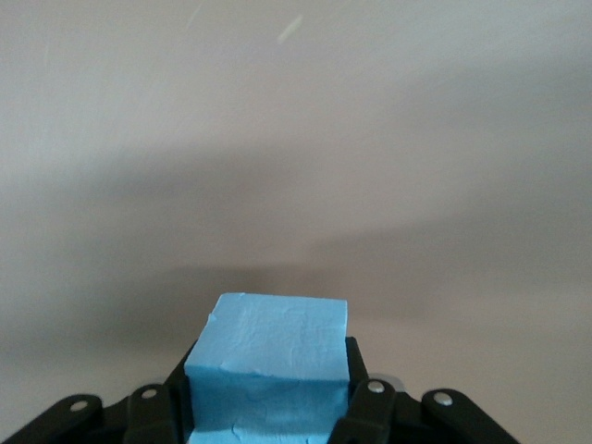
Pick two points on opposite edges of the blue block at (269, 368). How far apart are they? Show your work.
True span: about 5.7 cm
Endpoints: (185, 368), (347, 368)
Span in pixels = 347 - 185 = 162 px
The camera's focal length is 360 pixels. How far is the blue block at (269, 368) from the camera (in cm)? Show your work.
Depth = focal length * true span / span in pixels = 360 * 5.7 / 162 = 12.7 cm
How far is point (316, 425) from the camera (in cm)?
12.4
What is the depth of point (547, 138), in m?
0.224
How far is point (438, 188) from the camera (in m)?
0.238
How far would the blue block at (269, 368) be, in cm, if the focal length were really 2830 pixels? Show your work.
Depth = focal length * true span / span in pixels = 2830 * 5.7 / 162 = 99.6 cm
